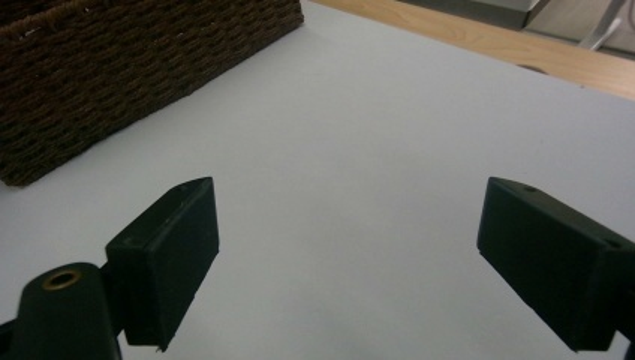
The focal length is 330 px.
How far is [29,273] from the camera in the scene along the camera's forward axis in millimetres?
249

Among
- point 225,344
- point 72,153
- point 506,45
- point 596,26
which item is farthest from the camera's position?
point 596,26

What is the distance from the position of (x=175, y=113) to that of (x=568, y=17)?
1841 millimetres

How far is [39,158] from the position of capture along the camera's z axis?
30.3 cm

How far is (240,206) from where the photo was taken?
26.6 cm

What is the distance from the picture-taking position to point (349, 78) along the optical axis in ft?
1.159

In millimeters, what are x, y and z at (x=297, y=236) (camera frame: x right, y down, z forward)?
(-15, 42, 244)

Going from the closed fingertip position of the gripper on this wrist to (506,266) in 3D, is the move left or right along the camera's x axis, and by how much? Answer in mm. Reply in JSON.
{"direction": "right", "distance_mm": 44}

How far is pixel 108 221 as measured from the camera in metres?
0.272

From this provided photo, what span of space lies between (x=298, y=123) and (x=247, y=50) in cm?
14.3

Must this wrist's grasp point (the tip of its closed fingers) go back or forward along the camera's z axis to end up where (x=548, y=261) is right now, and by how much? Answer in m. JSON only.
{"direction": "back", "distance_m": 0.037}

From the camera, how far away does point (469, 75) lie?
1.098ft

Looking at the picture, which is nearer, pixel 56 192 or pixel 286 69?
pixel 56 192

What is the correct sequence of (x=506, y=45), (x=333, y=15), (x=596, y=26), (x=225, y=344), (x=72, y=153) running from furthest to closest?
(x=596, y=26)
(x=333, y=15)
(x=506, y=45)
(x=72, y=153)
(x=225, y=344)

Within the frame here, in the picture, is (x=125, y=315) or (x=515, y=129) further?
(x=515, y=129)

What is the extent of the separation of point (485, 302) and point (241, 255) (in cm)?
16.6

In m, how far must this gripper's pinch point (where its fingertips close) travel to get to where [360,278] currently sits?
0.124

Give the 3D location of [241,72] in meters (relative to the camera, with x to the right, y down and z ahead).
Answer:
(-0.088, -0.126, 0.383)

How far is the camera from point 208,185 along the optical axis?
0.091 meters

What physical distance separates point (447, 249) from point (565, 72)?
27.1cm

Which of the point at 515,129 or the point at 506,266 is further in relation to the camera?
the point at 515,129

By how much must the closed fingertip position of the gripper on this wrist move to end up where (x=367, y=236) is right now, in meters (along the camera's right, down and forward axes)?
(0.028, 0.035, 0.125)

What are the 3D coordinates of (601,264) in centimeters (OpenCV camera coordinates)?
(5.6, 1.7, 6.3)

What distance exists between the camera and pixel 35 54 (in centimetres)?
26.5

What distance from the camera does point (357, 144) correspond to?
0.961 feet

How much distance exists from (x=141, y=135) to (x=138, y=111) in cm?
2.9

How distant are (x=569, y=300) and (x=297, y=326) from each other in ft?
0.540
